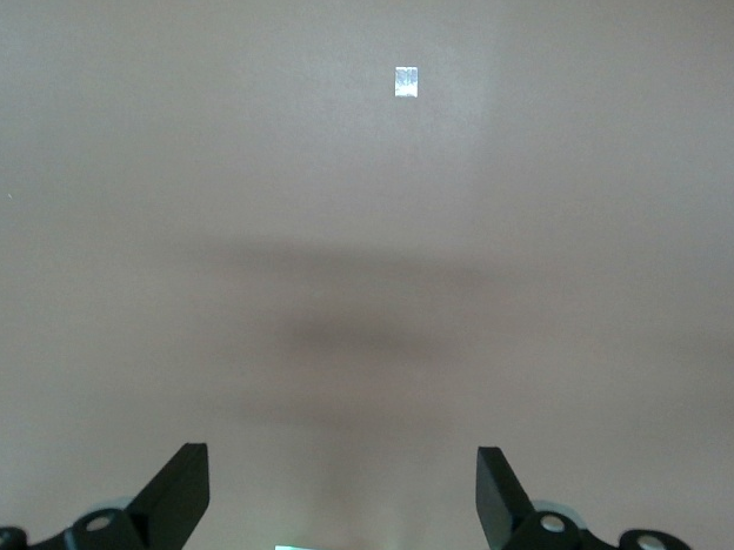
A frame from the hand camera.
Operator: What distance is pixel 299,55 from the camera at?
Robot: 493 millimeters
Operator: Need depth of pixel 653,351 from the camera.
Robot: 569 millimeters
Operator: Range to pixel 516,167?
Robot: 516 millimeters
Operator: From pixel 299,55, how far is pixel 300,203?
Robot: 159 millimeters
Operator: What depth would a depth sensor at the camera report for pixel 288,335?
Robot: 577 millimeters
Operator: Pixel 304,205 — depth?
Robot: 534 millimeters
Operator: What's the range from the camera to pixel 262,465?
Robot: 629 millimeters
